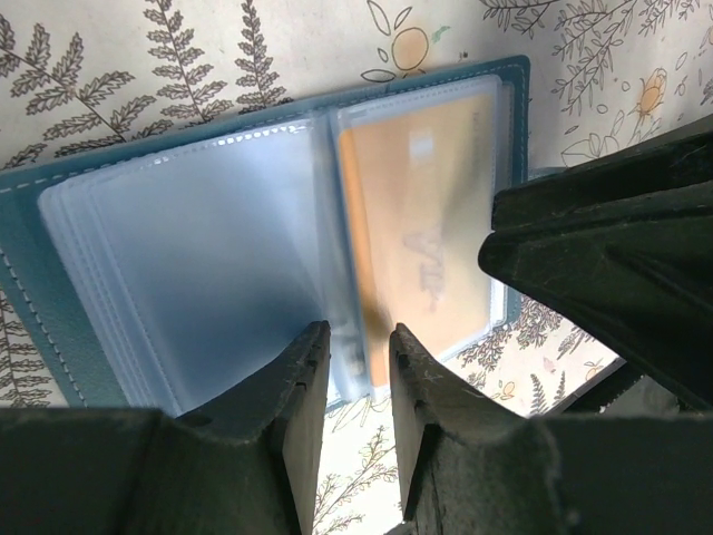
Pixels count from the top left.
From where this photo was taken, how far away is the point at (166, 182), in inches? 4.3 in
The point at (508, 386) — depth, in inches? 8.9 in
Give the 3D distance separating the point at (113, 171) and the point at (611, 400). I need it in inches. 12.0 in
